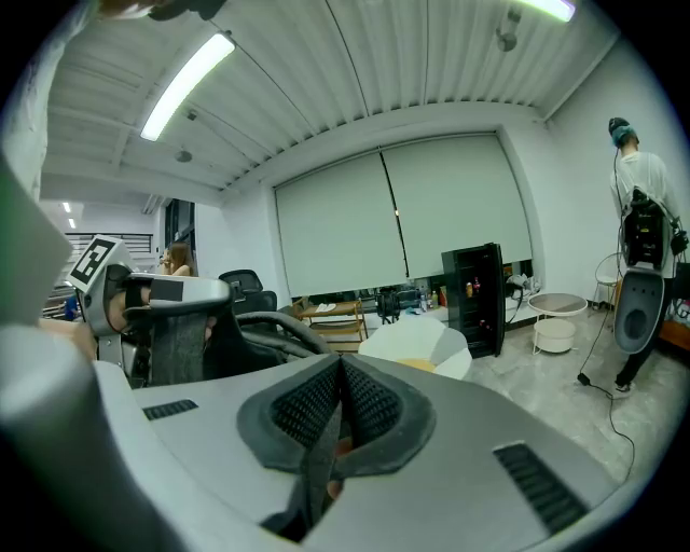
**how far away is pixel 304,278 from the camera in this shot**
2.34 m.

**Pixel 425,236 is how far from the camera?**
1.80 m.

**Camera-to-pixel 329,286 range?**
2.22 m.

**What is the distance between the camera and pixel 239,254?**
2.48 m.

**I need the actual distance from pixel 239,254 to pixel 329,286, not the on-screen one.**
1.64 m.

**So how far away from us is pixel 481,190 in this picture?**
1.52 m.

